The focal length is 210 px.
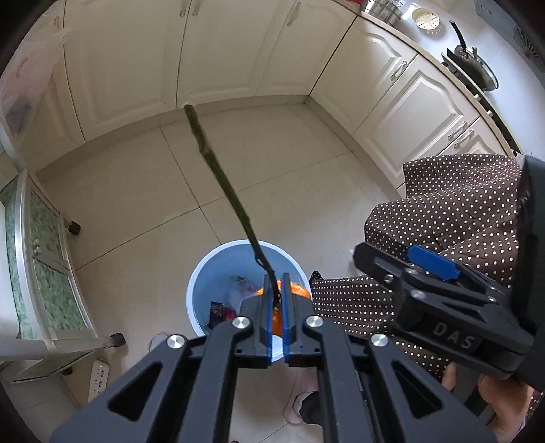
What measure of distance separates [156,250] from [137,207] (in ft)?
0.581

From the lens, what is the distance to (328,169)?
3.286 ft

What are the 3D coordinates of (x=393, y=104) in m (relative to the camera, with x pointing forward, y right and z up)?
(0.803, 0.603, 0.624)

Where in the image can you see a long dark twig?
[217, 177]

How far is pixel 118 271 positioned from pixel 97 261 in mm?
90

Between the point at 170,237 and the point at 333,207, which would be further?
the point at 333,207

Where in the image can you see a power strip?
(96, 378)

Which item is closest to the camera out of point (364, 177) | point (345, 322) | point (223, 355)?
point (223, 355)

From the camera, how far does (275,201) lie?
2.654ft

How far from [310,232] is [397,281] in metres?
0.712

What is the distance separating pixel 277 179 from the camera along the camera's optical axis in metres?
0.859

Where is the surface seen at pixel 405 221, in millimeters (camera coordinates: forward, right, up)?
(322, 234, 11)

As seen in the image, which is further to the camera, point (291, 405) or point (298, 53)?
point (298, 53)

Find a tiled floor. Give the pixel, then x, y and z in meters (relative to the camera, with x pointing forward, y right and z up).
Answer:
(136, 191), at (0.626, -0.494, 0.130)

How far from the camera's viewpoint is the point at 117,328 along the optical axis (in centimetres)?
43.5

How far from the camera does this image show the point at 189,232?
643 millimetres

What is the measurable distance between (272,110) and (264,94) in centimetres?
11.8

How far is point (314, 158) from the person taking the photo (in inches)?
39.44

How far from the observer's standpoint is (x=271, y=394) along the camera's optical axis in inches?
19.79

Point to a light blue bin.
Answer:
(204, 283)

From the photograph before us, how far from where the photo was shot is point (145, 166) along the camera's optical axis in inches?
26.60
